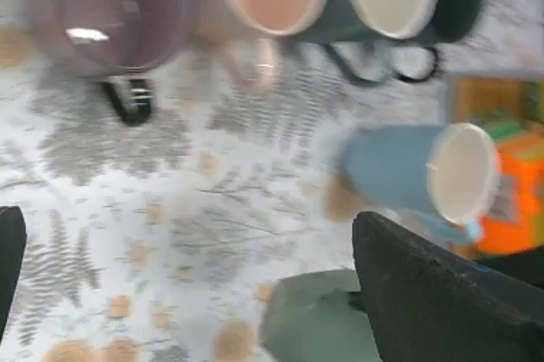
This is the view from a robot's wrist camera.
Which horizontal side of the mug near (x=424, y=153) does the robot's hand occupy in the photo?
left
With a forward move of 8 cm, do the fingertips end up short of where they'd be level with the mug?
yes
